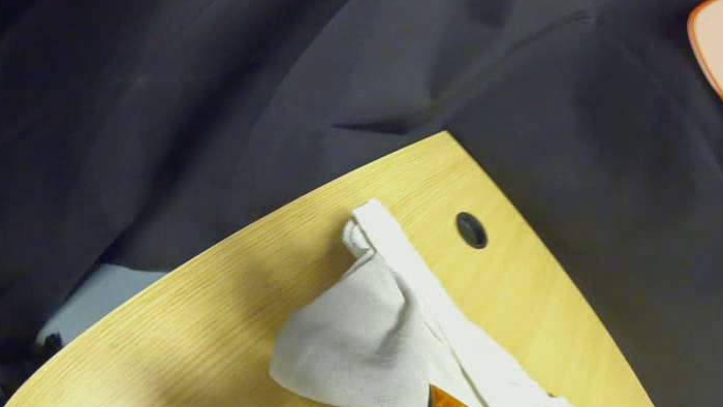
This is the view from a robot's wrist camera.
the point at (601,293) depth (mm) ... 444
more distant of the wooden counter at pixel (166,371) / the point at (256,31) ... point at (256,31)
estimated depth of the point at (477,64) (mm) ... 440
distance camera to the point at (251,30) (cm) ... 34
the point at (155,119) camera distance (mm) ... 386
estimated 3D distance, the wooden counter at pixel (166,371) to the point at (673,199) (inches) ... 25
